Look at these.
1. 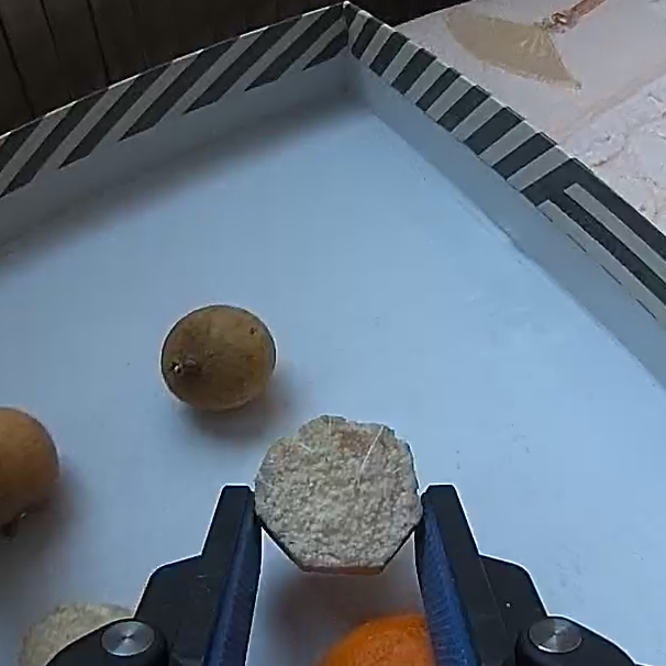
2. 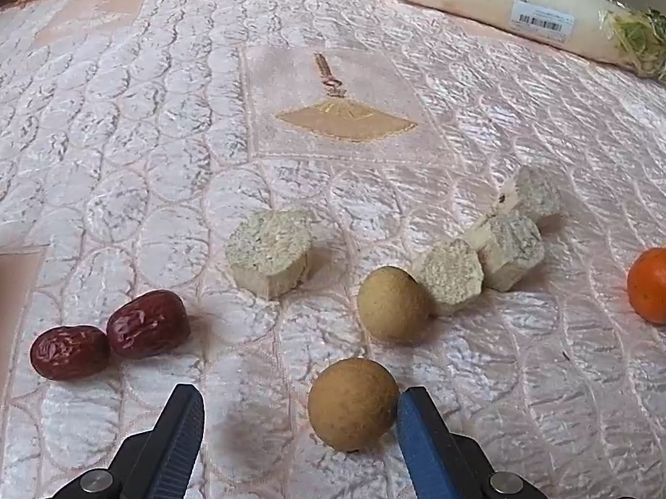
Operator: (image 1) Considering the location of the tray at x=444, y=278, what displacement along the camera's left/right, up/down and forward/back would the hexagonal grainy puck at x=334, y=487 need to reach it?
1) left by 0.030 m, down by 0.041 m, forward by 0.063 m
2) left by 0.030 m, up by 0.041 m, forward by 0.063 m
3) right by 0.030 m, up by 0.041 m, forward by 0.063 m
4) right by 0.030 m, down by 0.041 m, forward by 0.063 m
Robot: 3)
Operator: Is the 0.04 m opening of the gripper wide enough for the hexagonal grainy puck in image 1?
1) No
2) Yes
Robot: 2)
